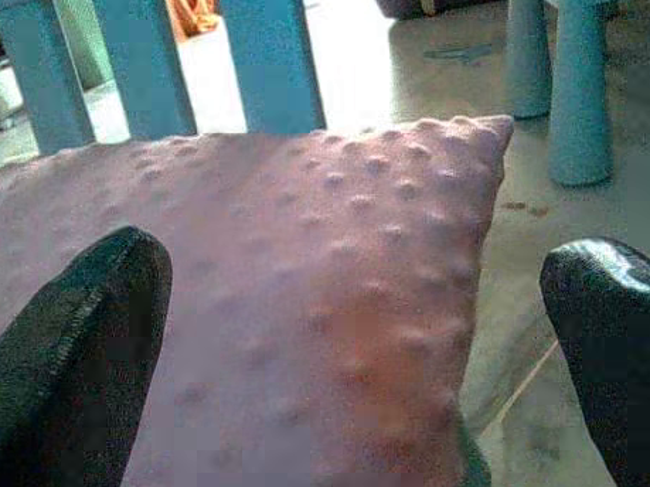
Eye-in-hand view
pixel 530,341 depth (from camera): 653mm
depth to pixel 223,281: 232mm
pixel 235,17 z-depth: 327mm
